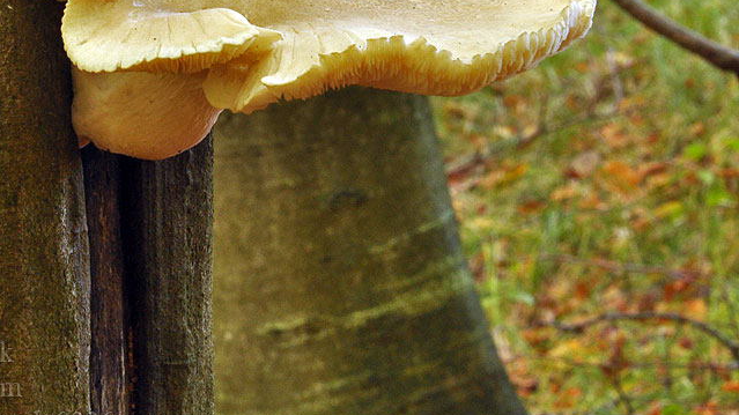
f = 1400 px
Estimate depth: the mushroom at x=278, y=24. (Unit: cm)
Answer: approximately 34.5 cm
